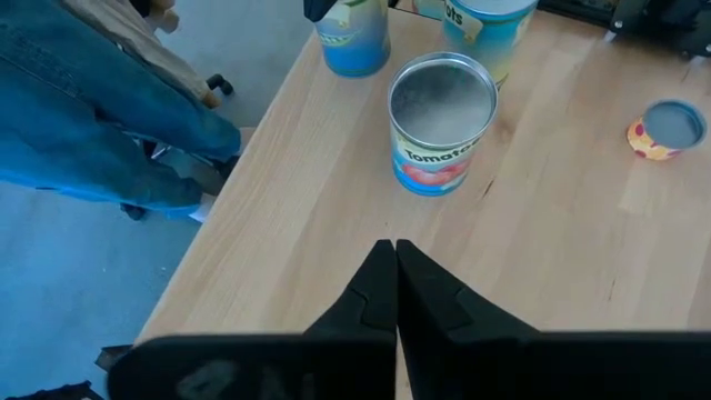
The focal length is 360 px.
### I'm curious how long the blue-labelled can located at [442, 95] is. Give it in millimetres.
106 millimetres.

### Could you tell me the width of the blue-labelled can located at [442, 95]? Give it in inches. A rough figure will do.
2 inches.

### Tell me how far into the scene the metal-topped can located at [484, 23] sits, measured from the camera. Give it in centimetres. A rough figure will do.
24 centimetres.

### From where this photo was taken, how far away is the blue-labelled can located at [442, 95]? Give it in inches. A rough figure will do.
9 inches.

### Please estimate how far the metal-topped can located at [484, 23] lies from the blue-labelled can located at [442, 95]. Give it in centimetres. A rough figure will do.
7 centimetres.

